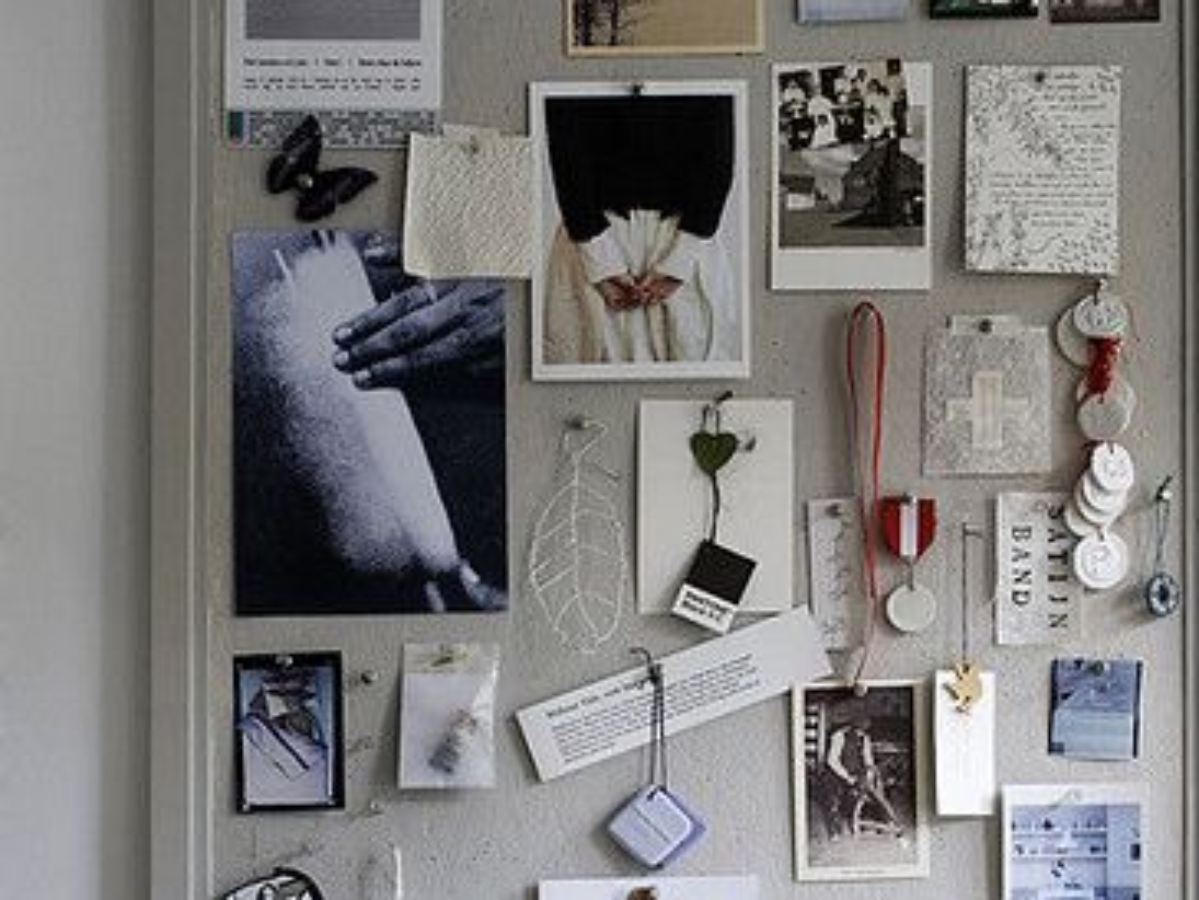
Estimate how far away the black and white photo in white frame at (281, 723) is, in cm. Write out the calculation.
Edge pixels: (289, 654), (289, 813)
Real span ≈ 12.6 cm
Span in pixels = 813 − 654 = 159 px
Focal length ≈ 2690 px
Depth = focal length × real span / span in pixels = 2690 × 12.6 / 159 = 213.2 cm
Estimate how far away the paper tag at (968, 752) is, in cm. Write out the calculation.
Edge pixels: (962, 666), (964, 820)
Real span ≈ 12.2 cm
Span in pixels = √((964 − 962)² + (820 − 666)²) = 154 px
Depth = focal length × real span / span in pixels = 2690 × 12.2 / 154 = 213.1 cm
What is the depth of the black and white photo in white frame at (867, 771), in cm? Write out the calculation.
Edge pixels: (858, 687), (858, 881)
Real span ≈ 15.4 cm
Span in pixels = 881 − 687 = 194 px
Depth = focal length × real span / span in pixels = 2690 × 15.4 / 194 = 213.5 cm
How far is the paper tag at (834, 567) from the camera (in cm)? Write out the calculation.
Edge pixels: (833, 498), (838, 655)
Real span ≈ 12.4 cm
Span in pixels = √((838 − 833)² + (655 − 498)²) = 157 px
Depth = focal length × real span / span in pixels = 2690 × 12.4 / 157 = 212.5 cm
